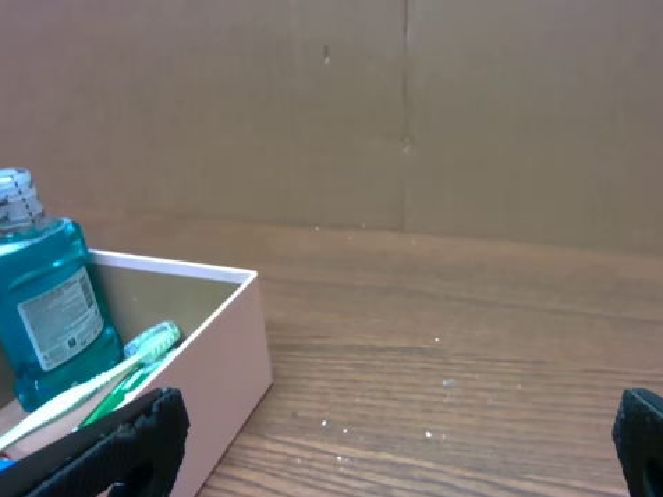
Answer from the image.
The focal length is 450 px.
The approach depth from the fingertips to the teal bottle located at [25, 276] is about 182 millimeters.
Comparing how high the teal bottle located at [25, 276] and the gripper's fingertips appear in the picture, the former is higher.
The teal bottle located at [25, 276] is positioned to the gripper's left.
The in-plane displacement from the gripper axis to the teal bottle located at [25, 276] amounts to 240 millimeters left and 65 millimeters down.
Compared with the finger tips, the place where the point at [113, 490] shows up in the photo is lower.
